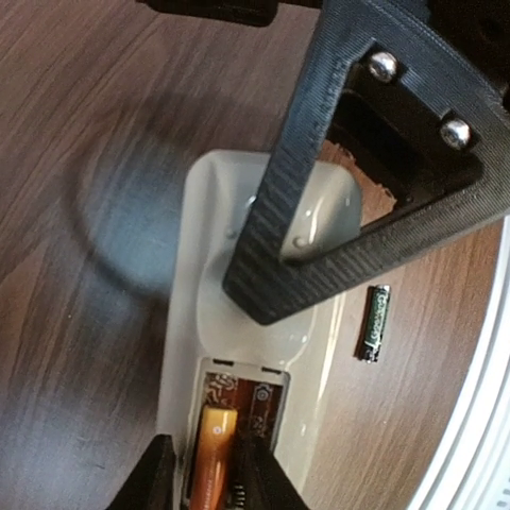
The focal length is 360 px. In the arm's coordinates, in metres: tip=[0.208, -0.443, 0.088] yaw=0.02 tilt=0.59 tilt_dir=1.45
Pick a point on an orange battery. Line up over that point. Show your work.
Orange battery: at (218, 422)
Where the gripper would land: (208, 450)
Error right in the picture ≈ 0.002 m
Error up in the picture ≈ 0.010 m
Picture right, in the arm's axes = (cos(yaw), sin(yaw)) = (cos(0.02), sin(0.02)) = (1.000, 0.020)
Picture up, in the arm's axes = (-sin(yaw), cos(yaw)) = (-0.020, 1.000)
Move = error right · picture right + error up · picture up = 0.002 · (1.000, 0.020) + 0.010 · (-0.020, 1.000) = (0.002, 0.010) m
New position = tip + move = (0.208, -0.443) + (0.002, 0.010) = (0.210, -0.433) m
Distance to move = √(0.002² + 0.010²) = 0.010 m
Already lined up (within 0.02 m)? 0.010 < 0.02, so yes
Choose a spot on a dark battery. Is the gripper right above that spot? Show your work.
Dark battery: at (380, 292)
Where the gripper would land: (208, 450)
Error right in the picture ≈ 0.101 m
Error up in the picture ≈ 0.051 m
Picture right, in the arm's axes = (cos(yaw), sin(yaw)) = (cos(0.02), sin(0.02)) = (1.000, 0.020)
Picture up, in the arm's axes = (-sin(yaw), cos(yaw)) = (-0.020, 1.000)
Move = error right · picture right + error up · picture up = 0.101 · (1.000, 0.020) + 0.051 · (-0.020, 1.000) = (0.100, 0.053) m
New position = tip + move = (0.208, -0.443) + (0.100, 0.053) = (0.308, -0.390) m
Distance to move = √(0.100² + 0.053²) = 0.113 m
Lined up (within 0.02 m)? 0.113 ≥ 0.02, so no
